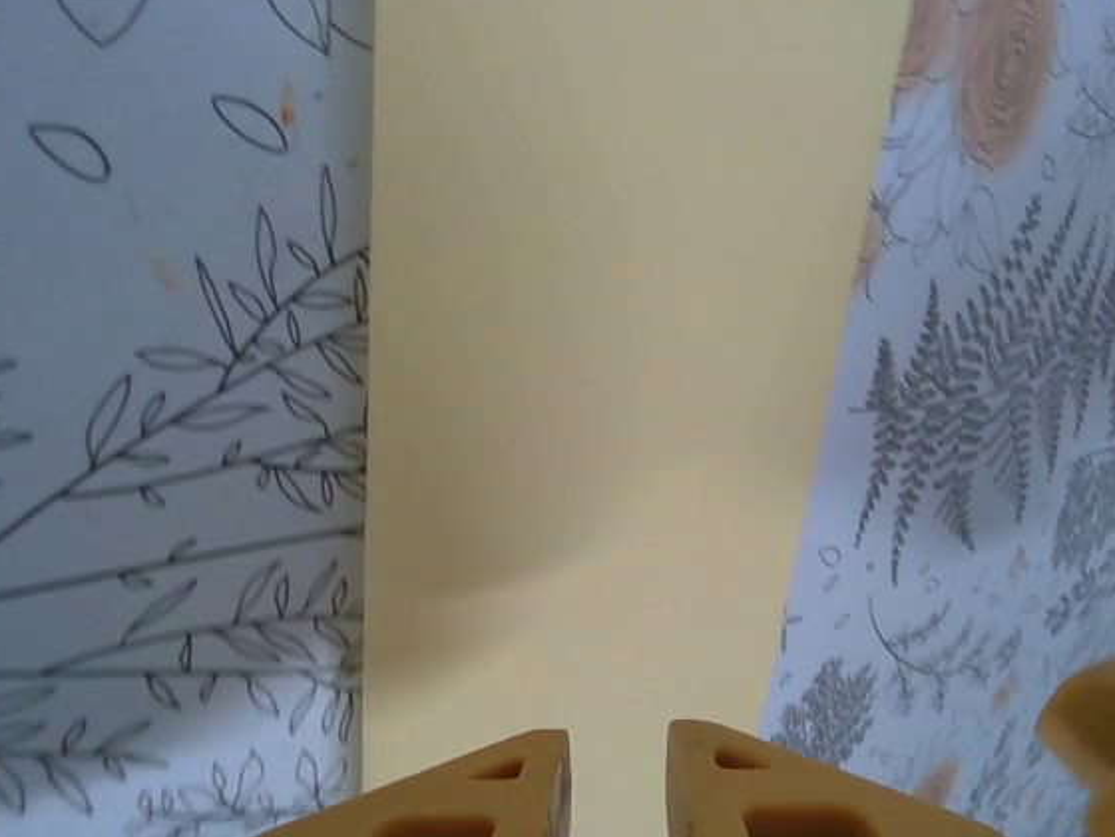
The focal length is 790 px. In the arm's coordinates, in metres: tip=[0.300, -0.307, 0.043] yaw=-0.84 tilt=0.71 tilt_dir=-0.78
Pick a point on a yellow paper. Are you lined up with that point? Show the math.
Yellow paper: at (622, 180)
Going straight down, the gripper lands at: (475, 642)
Gap right in the image ≈ 0.028 m
Gap up in the image ≈ 0.063 m
Image right, in the arm's axes = (cos(yaw), sin(yaw)) = (cos(-0.84), sin(-0.84)) = (0.667, -0.745)
Image up, in the arm's axes = (-sin(yaw), cos(yaw)) = (0.745, 0.667)
Move = gap right × image right + gap up × image up = 0.028 × (0.667, -0.745) + 0.063 × (0.745, 0.667) = (0.066, 0.021) m
Goal = tip + move = (0.300, -0.307) + (0.066, 0.021) = (0.366, -0.286) m
Length of the move = √(0.066² + 0.021²) = 0.069 m
Lined up (within 0.02 m)? 0.069 ≥ 0.02, so no
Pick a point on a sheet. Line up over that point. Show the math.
Sheet: at (170, 182)
Going straight down, the gripper lands at: (475, 642)
Gap right in the image ≈ -0.028 m
Gap up in the image ≈ 0.066 m
Image right, in the arm's axes = (cos(yaw), sin(yaw)) = (cos(-0.84), sin(-0.84)) = (0.667, -0.745)
Image up, in the arm's axes = (-sin(yaw), cos(yaw)) = (0.745, 0.667)
Move = gap right × image right + gap up × image up = -0.028 × (0.667, -0.745) + 0.066 × (0.745, 0.667) = (0.030, 0.065) m
Goal = tip + move = (0.300, -0.307) + (0.030, 0.065) = (0.330, -0.242) m
Length of the move = √(0.030² + 0.065²) = 0.072 m
Lined up before moving (within 0.02 m)? 0.072 ≥ 0.02, so no
